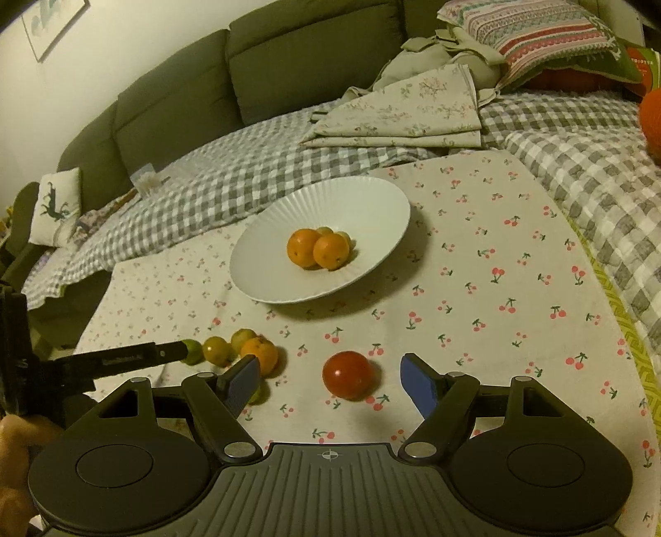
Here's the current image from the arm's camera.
From the viewpoint of this photo, the ribbed white plate near (372, 198) is 14 inches away.
From where the picture was taken, the green sofa near (289, 62) is about 30 inches away.
The spot at pixel (419, 174) has a depth from the camera of 15 inches.
The spot at pixel (199, 100) has a depth from the camera of 34 inches.
Seen from the camera, the spot at pixel (509, 269) lies at a depth of 10 inches.
Checking the spot at pixel (291, 338) against the spot at pixel (155, 65), the farther from the camera turns out to be the spot at pixel (155, 65).
